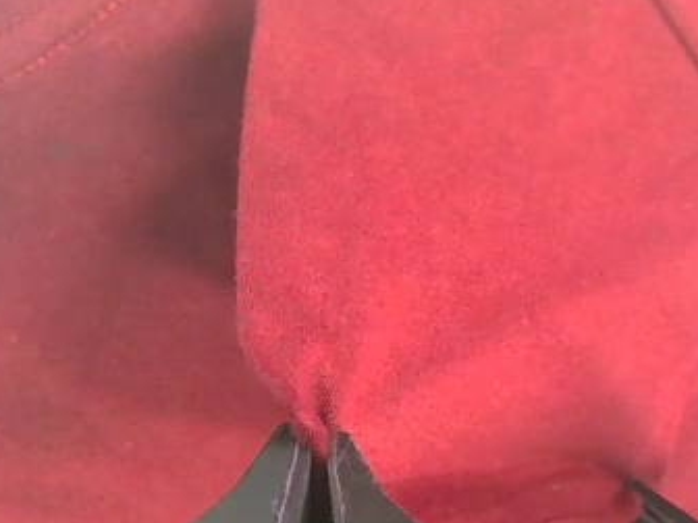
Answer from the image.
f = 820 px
Operator: depth of the surface at [530, 254]
Robot: 0.212 m
Operator: Please tell me the depth of the surface at [11, 384] as seen from the camera.
Robot: 0.197 m
Operator: The surface at [530, 254] is how far from the surface at [431, 347]?
Robot: 0.040 m
Operator: For this image, determine the depth of the surface at [75, 198].
Robot: 0.185 m
Operator: What is the distance between the surface at [129, 418] and the surface at [75, 198], measured point to point?
Robot: 0.060 m
Operator: please estimate depth for the surface at [547, 306]
Robot: 0.215 m
